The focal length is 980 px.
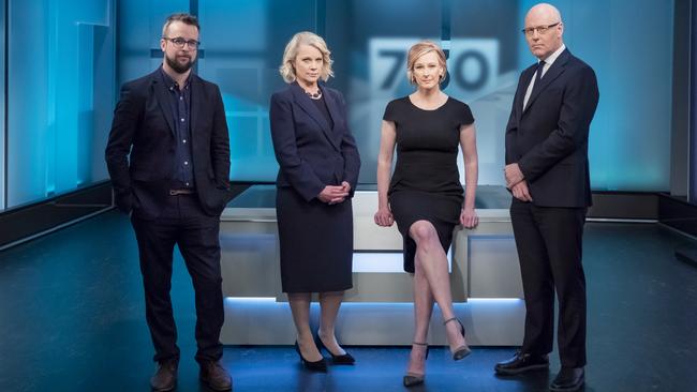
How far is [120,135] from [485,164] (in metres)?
6.96

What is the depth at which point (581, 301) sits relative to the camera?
411 cm

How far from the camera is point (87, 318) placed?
5539mm

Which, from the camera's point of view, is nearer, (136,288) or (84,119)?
(136,288)

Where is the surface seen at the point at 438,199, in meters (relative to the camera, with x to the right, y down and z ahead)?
(0.39, 0.02, 4.26)

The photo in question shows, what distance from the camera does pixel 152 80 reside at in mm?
3910

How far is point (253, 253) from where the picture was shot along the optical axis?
4824 mm

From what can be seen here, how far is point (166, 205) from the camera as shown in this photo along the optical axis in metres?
3.93

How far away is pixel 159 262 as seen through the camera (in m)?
4.03

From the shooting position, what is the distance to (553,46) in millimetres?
4055

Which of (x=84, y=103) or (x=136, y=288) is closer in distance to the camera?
(x=136, y=288)

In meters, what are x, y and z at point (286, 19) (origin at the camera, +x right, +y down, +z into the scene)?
(-0.67, -1.90, 10.58)

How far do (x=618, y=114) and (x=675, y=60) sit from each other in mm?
778

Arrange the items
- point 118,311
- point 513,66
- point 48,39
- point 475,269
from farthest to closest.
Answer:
point 513,66, point 48,39, point 118,311, point 475,269

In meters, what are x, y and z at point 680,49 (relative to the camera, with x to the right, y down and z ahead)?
(3.38, -1.49, 9.99)

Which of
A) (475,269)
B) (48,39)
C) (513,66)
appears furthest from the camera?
(513,66)

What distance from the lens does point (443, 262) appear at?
13.5 feet

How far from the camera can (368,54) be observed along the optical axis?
10477 millimetres

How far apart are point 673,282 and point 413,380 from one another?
126 inches

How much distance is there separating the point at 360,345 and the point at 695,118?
489cm

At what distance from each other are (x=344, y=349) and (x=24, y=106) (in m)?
4.62

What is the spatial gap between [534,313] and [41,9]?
19.4 ft

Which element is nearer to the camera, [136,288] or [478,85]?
[136,288]
